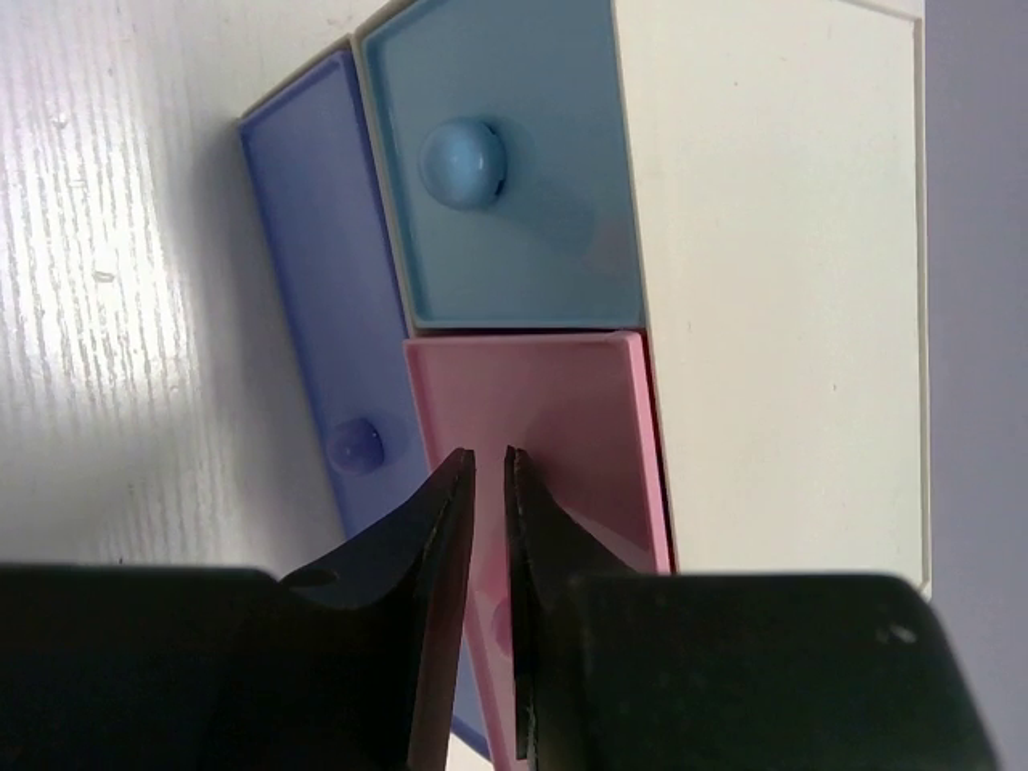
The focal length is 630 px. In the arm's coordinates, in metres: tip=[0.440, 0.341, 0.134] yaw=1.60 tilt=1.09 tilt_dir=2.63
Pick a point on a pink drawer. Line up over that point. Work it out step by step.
Pink drawer: pixel (566, 397)
Where the gripper would land: (488, 465)
Offset right in the image ≈ 0.001 m
Offset up in the image ≈ 0.016 m
Image right, in the arm's axes = (cos(yaw), sin(yaw)) = (cos(1.60), sin(1.60)) = (-0.029, 1.000)
Image up, in the arm's axes = (-sin(yaw), cos(yaw)) = (-1.000, -0.029)
Move = offset right × image right + offset up × image up = 0.001 × (-0.029, 1.000) + 0.016 × (-1.000, -0.029) = (-0.016, 0.001) m
Target = tip + move = (0.440, 0.341) + (-0.016, 0.001) = (0.424, 0.342) m
Distance to move = √((-0.016)² + 0.001²) = 0.016 m
Lined up to begin with (within 0.02 m)? 0.016 < 0.02, so yes
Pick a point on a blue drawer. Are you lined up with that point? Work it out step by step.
Blue drawer: pixel (493, 95)
Where the gripper would land: (488, 465)
Offset right in the image ≈ -0.012 m
Offset up in the image ≈ 0.078 m
Image right, in the arm's axes = (cos(yaw), sin(yaw)) = (cos(1.60), sin(1.60)) = (-0.029, 1.000)
Image up, in the arm's axes = (-sin(yaw), cos(yaw)) = (-1.000, -0.029)
Move = offset right × image right + offset up × image up = -0.012 × (-0.029, 1.000) + 0.078 × (-1.000, -0.029) = (-0.078, -0.014) m
Target = tip + move = (0.440, 0.341) + (-0.078, -0.014) = (0.362, 0.327) m
Distance to move = √((-0.078)² + (-0.014)²) = 0.079 m
Lined up (within 0.02 m)? 0.079 ≥ 0.02, so no
